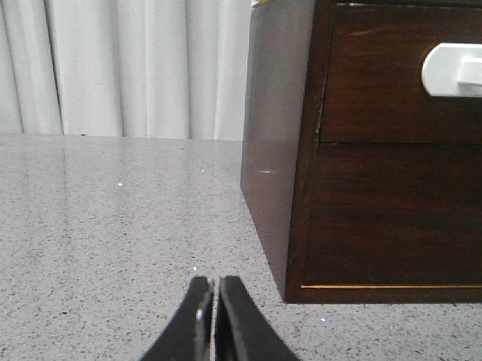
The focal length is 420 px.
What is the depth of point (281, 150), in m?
0.302
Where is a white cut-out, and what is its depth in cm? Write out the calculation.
Position in the image: (457, 70)
Opposite edges: (453, 96), (455, 43)
Apparent size = √((455 - 453)² + (96 - 43)²) = 53 px
Actual size ≈ 3.0 cm
Distance from the camera = focal length × actual size / apparent size = 420 × 3.0 / 53 = 23.8 cm
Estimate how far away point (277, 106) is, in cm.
31.7
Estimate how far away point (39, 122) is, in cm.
75.0
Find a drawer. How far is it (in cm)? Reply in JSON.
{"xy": [386, 94], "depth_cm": 25.1}
